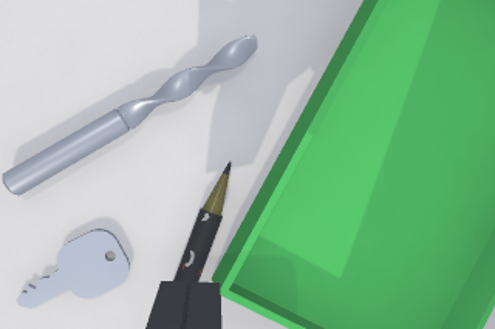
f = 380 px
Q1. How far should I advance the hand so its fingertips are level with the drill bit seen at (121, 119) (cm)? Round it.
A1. 4 cm

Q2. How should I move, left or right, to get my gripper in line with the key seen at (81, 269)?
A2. left

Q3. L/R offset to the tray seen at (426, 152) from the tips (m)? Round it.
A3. 0.10 m to the right

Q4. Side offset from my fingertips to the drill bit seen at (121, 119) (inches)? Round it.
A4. 1 in to the left

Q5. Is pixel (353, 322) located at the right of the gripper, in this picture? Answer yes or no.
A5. yes

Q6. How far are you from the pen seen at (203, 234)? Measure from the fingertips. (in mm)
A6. 33 mm

